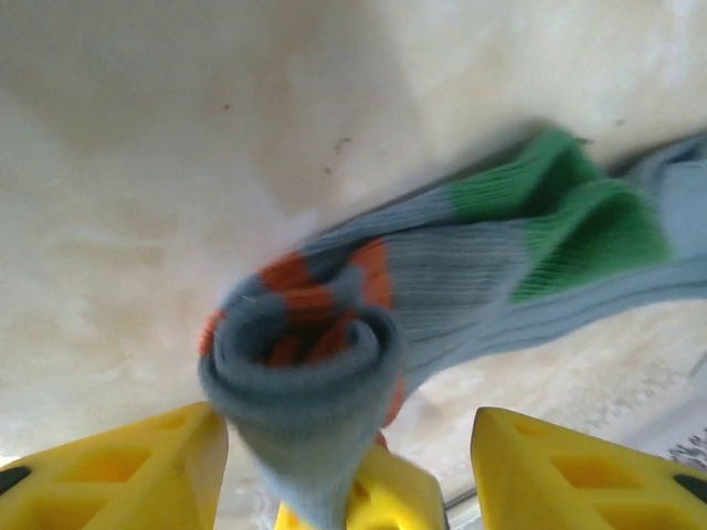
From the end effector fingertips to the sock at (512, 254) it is 5.8 centimetres.
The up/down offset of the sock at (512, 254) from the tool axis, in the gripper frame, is 2.7 centimetres up.
